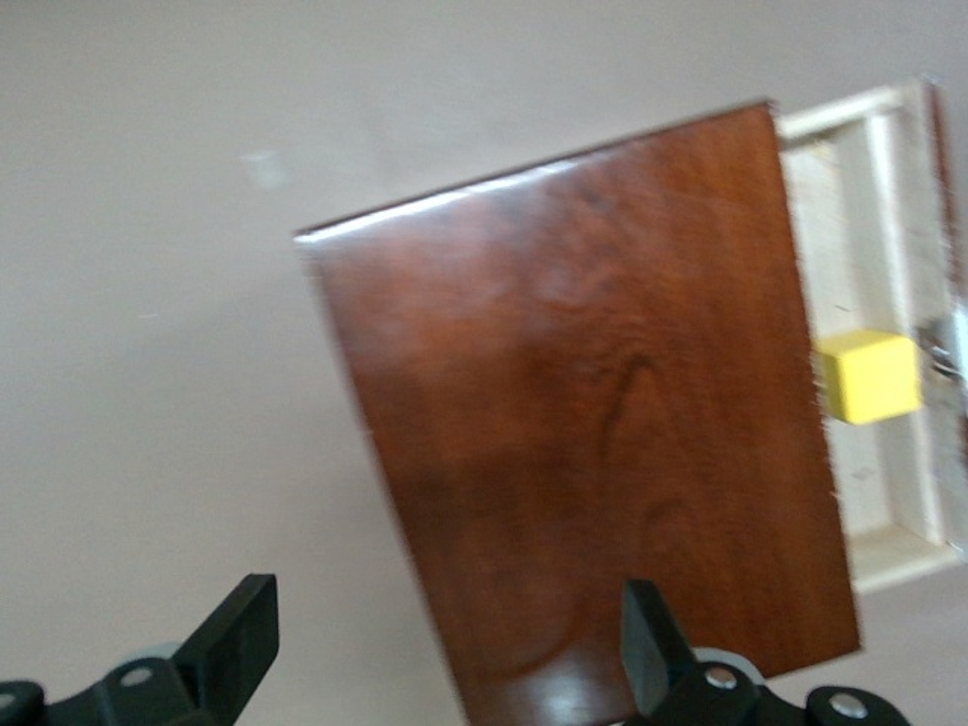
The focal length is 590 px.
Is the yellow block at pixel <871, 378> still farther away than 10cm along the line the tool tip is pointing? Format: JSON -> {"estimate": true}
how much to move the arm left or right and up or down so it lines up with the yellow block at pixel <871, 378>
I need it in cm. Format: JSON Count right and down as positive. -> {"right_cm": 27, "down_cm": -4}
